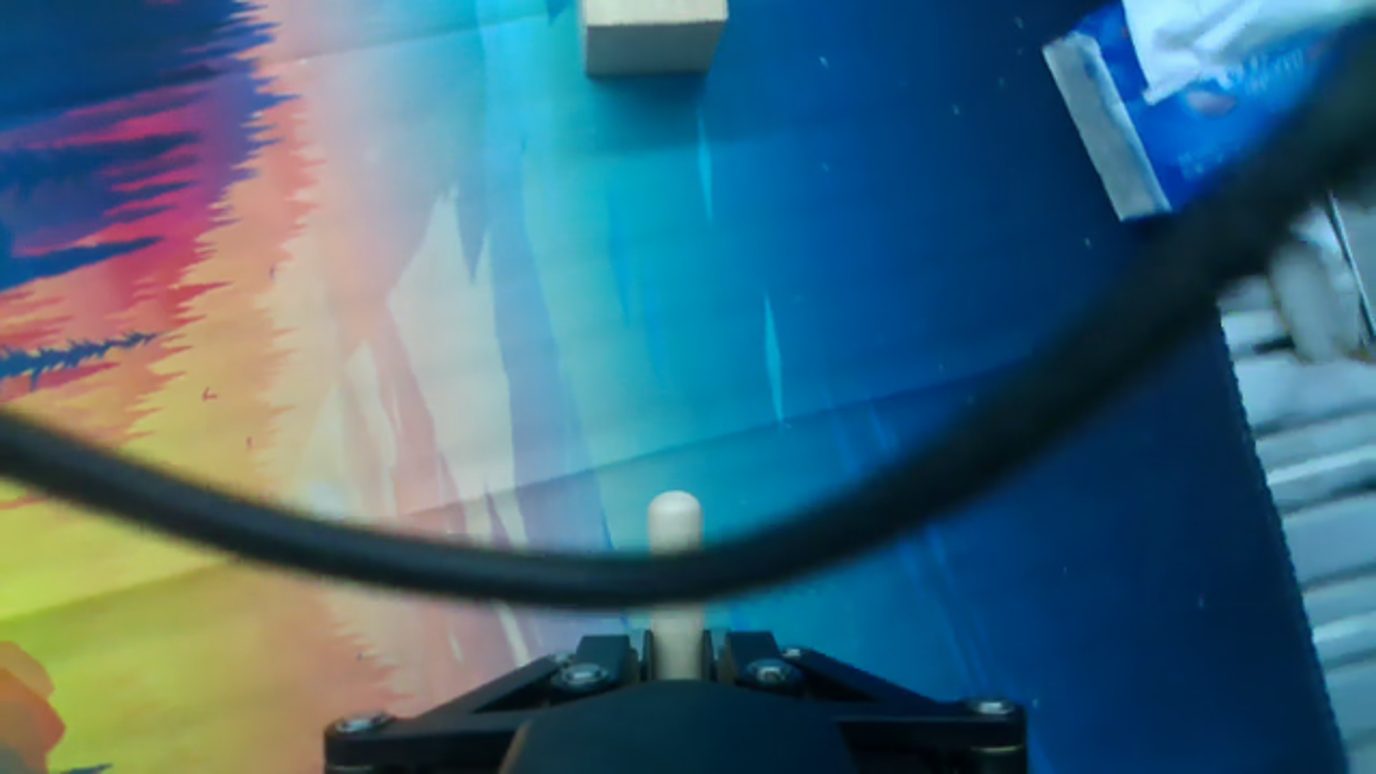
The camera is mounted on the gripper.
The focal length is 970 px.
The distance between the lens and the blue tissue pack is 43.1cm.
